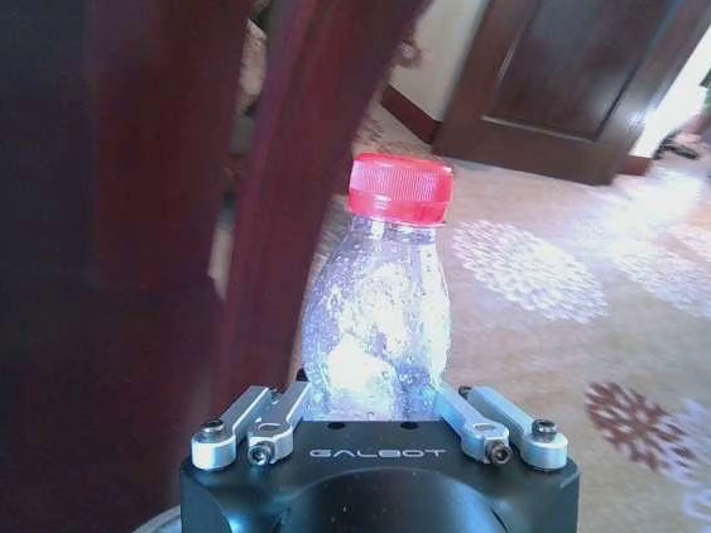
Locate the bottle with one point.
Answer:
[375,318]

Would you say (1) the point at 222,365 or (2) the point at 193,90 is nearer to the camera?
(1) the point at 222,365

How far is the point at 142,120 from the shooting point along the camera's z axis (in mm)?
625

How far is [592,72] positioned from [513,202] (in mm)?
594

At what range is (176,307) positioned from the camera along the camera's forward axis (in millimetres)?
757

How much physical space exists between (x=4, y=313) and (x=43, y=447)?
0.218 meters

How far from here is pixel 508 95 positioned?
1771 millimetres

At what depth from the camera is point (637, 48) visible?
1.770m

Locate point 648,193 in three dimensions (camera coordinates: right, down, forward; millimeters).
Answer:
(1300, -324, 2230)

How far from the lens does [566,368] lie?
1.030 meters

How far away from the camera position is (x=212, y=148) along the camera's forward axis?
0.684m

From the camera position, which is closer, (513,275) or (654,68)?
(513,275)

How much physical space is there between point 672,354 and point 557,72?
1.059 meters

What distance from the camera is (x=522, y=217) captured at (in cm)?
159.2

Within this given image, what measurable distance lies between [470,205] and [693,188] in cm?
164.9

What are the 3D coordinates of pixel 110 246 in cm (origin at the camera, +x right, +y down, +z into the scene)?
(-35.8, -2.9, 70.6)

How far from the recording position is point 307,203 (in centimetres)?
36.4

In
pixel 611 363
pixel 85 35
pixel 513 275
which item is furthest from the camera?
pixel 513 275
